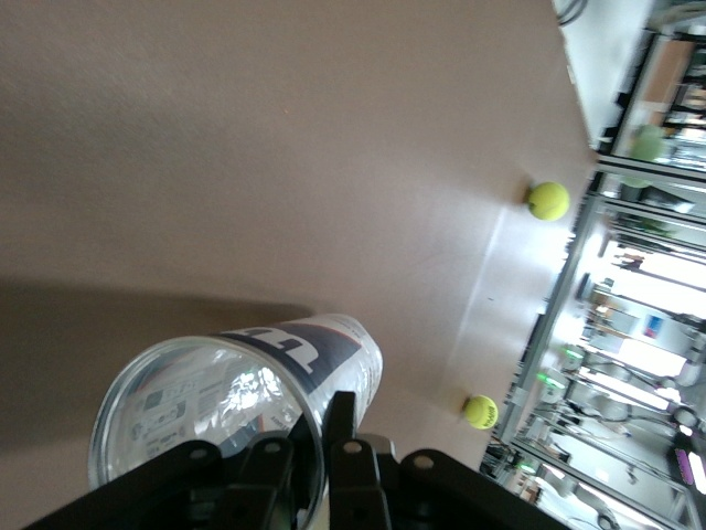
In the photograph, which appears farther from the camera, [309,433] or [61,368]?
[61,368]

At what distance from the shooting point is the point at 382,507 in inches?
3.44

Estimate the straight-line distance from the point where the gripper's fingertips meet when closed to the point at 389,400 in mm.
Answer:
392

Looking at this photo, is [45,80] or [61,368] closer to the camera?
[45,80]

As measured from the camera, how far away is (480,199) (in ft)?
1.881

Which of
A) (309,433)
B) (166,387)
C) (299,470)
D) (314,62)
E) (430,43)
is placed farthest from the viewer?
(430,43)

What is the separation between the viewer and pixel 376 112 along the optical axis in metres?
0.318

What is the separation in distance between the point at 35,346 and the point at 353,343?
142mm

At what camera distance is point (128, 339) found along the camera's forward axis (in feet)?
0.695

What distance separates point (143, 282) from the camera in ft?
0.684

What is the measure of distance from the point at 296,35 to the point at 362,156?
0.343 ft

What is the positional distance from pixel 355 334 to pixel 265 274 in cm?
7.4

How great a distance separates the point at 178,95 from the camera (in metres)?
0.192

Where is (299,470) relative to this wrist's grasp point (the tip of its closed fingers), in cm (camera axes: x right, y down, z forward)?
(-0.4, -1.1, -5.6)

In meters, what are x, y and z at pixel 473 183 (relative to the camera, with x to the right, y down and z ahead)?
(0.147, -0.107, 0.533)

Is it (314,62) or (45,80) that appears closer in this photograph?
(45,80)

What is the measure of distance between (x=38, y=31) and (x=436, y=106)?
0.313 meters

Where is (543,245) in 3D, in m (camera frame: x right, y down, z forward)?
(0.478, -0.062, 1.091)

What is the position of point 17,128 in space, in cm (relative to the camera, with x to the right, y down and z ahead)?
(-12.0, -5.0, 15.0)

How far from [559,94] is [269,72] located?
0.673 metres

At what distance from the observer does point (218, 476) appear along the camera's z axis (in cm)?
10.7

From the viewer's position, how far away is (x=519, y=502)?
0.095 meters

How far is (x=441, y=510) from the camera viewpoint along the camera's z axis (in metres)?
0.102

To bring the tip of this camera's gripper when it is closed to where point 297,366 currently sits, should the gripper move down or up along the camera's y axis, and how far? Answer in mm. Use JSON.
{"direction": "up", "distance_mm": 28}

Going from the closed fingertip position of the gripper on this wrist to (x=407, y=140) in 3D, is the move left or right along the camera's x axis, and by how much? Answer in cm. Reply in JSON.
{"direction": "right", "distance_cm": 5.4}

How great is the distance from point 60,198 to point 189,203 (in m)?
0.058

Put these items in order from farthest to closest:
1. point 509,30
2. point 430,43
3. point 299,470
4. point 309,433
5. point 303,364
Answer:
point 509,30 → point 430,43 → point 303,364 → point 309,433 → point 299,470
